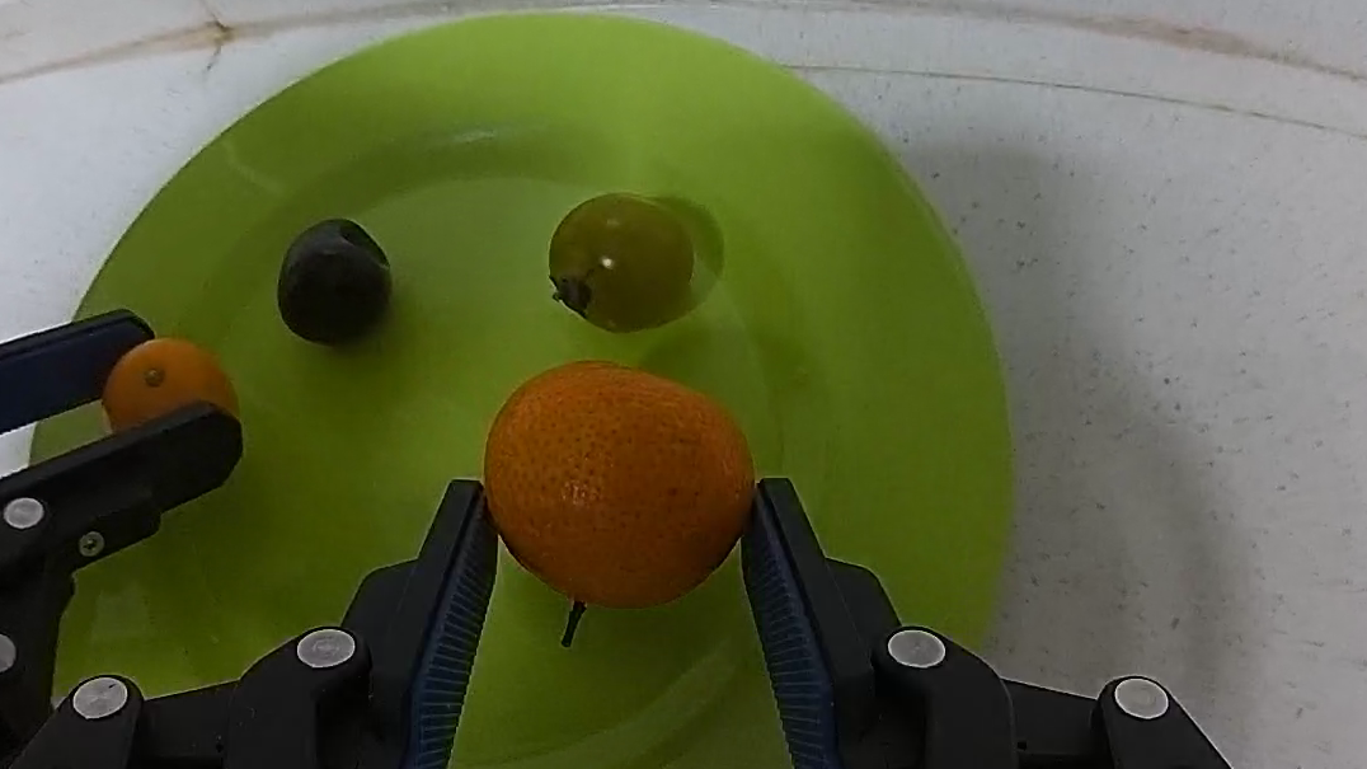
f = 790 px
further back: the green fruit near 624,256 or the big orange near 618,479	green fruit
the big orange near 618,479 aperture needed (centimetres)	4
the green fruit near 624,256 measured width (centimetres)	3
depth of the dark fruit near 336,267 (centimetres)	16
